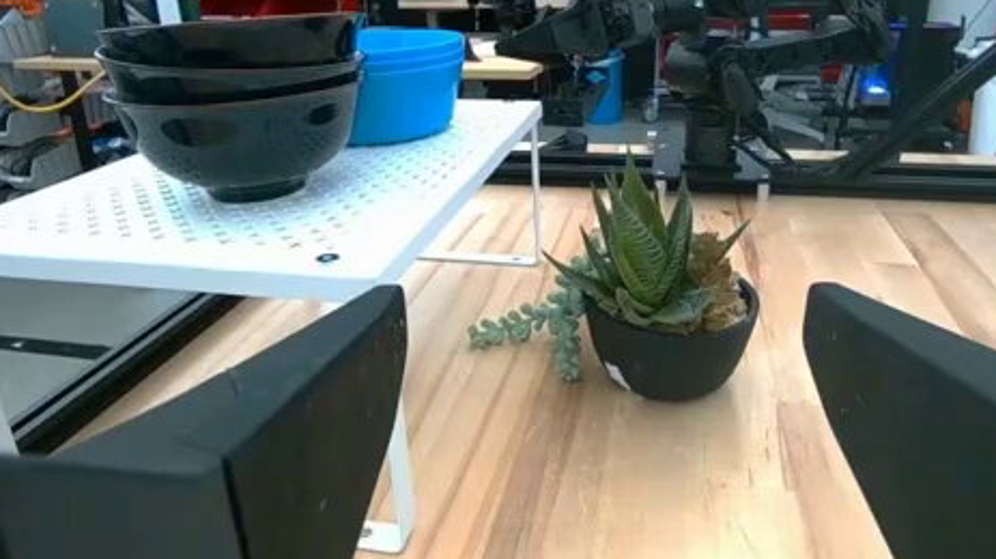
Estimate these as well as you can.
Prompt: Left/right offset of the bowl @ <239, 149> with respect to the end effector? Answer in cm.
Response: left by 14.7 cm

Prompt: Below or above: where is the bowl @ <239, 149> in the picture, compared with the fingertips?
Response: above

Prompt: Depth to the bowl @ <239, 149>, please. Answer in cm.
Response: 30.5 cm

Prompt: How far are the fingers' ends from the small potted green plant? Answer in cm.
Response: 26.9 cm

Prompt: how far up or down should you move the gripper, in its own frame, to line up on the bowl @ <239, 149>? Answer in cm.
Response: down by 2.7 cm

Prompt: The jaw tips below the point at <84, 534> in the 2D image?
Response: no

